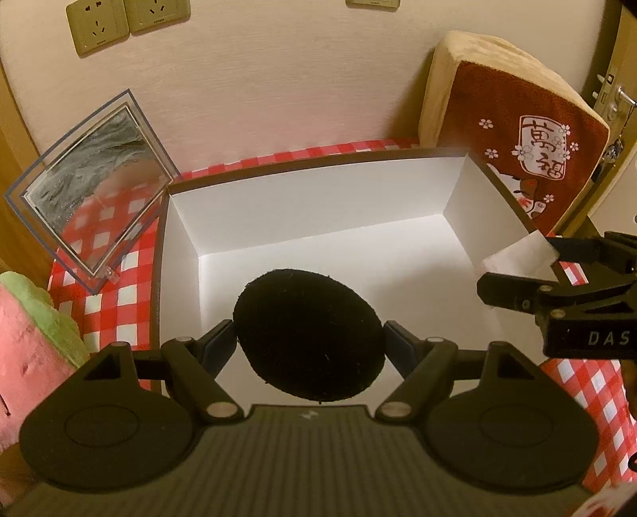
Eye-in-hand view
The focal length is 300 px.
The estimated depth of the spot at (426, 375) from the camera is 74 millimeters.
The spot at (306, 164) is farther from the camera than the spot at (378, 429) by 229 millimeters.
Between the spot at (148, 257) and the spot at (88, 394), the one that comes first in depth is the spot at (88, 394).
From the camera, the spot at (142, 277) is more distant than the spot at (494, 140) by 49 millimeters.
